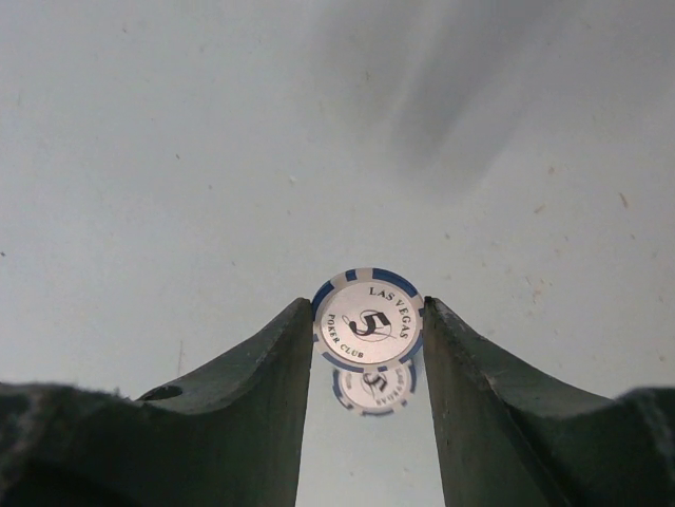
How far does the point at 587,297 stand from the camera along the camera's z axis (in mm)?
206

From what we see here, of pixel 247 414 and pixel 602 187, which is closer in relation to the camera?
pixel 247 414

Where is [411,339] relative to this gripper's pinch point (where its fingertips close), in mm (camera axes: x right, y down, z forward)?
(15, 11, 4)

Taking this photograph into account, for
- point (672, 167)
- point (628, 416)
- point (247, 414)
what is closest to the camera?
point (628, 416)

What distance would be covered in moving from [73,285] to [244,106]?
12.1cm

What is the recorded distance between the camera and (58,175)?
21.0cm

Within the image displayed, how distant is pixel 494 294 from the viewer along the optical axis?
20.9cm

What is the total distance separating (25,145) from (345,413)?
193 mm

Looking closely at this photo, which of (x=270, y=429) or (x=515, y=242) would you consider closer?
(x=270, y=429)

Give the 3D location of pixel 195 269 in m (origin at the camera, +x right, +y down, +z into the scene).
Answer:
(-0.066, 0.008, 0.218)

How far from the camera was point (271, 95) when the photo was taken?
192mm

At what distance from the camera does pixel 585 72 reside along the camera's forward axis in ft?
0.586

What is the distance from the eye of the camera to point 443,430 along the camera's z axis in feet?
0.343

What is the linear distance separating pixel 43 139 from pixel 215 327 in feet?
0.367

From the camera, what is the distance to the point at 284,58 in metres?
0.188

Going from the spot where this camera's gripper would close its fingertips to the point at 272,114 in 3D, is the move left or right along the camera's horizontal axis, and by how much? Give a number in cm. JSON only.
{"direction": "left", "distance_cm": 3.7}

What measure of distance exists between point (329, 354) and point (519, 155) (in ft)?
0.382

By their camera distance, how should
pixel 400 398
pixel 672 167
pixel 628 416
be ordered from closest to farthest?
pixel 628 416
pixel 672 167
pixel 400 398

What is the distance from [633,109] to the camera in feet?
0.594

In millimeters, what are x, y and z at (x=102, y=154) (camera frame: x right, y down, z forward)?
(-103, -43, 205)

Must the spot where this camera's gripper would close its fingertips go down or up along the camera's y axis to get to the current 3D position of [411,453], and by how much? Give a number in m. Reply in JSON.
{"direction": "down", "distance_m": 0.089}

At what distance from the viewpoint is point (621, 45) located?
0.175m

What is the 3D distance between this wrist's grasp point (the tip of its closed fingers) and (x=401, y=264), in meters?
0.064

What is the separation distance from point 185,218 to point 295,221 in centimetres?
5.0

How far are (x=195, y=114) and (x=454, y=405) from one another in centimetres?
16.2

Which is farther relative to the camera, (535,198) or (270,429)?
(535,198)

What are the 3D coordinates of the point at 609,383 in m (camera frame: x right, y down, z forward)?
(0.137, 0.066, 0.218)
